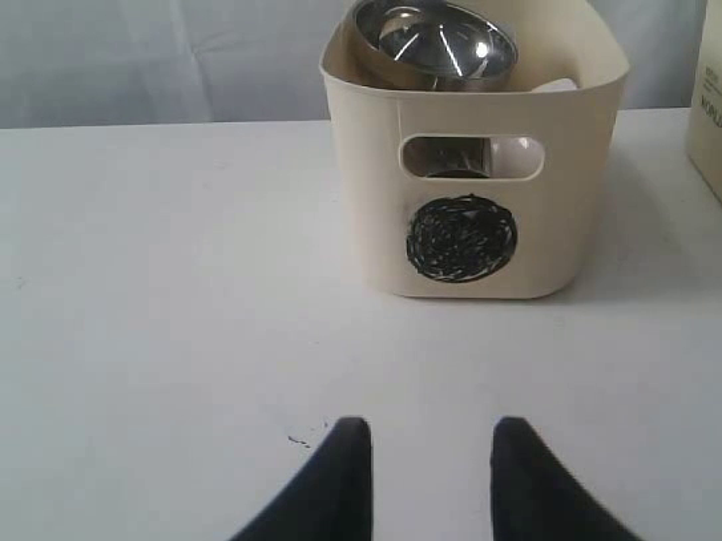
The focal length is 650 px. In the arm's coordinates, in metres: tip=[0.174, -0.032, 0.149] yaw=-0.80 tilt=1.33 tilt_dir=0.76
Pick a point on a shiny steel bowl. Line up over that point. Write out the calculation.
Shiny steel bowl: pixel (432, 40)
Going straight down, the gripper lands: below the image
Offset right in the image ≈ 0.005 m
Offset up in the image ≈ 0.423 m
Image right, in the arm's axes = (cos(yaw), sin(yaw)) = (cos(-0.80), sin(-0.80)) = (0.697, -0.717)
Image up, in the arm's axes = (-sin(yaw), cos(yaw)) = (0.717, 0.697)
Move = offset right * image right + offset up * image up = 0.005 * (0.697, -0.717) + 0.423 * (0.717, 0.697) = (0.307, 0.291) m
New position = tip + move = (0.174, -0.032) + (0.307, 0.291) = (0.481, 0.259) m
Length of the move = sqrt(0.307^2 + 0.291^2) = 0.423 m
Lined up already (within 0.02 m)? 0.423 >= 0.02, so no
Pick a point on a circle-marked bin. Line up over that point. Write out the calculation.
Circle-marked bin: pixel (466, 253)
Going straight down, the gripper lands: below the image
Offset right in the image ≈ 0.026 m
Offset up in the image ≈ 0.249 m
Image right, in the arm's axes = (cos(yaw), sin(yaw)) = (cos(-0.80), sin(-0.80)) = (0.697, -0.717)
Image up, in the arm's axes = (-sin(yaw), cos(yaw)) = (0.717, 0.697)
Move = offset right * image right + offset up * image up = 0.026 * (0.697, -0.717) + 0.249 * (0.717, 0.697) = (0.197, 0.155) m
New position = tip + move = (0.174, -0.032) + (0.197, 0.155) = (0.371, 0.123) m
Length of the move = sqrt(0.197^2 + 0.155^2) = 0.251 m
Lined up already (within 0.02 m)? 0.251 >= 0.02, so no
